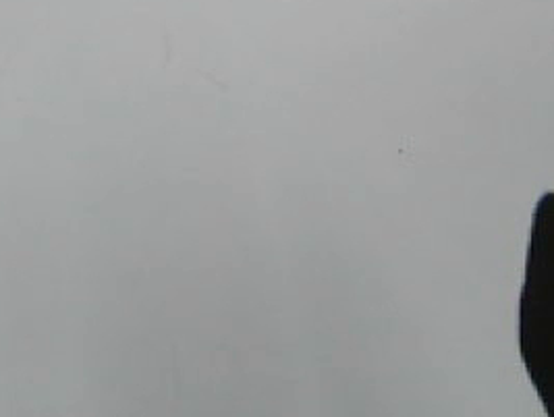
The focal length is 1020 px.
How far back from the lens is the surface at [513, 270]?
approximately 423 mm

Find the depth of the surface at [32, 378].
approximately 373 mm

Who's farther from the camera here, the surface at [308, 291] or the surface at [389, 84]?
the surface at [389, 84]

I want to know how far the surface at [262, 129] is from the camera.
approximately 447 mm

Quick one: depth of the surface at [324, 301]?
approximately 406 mm

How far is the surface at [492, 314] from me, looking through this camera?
approximately 412 mm

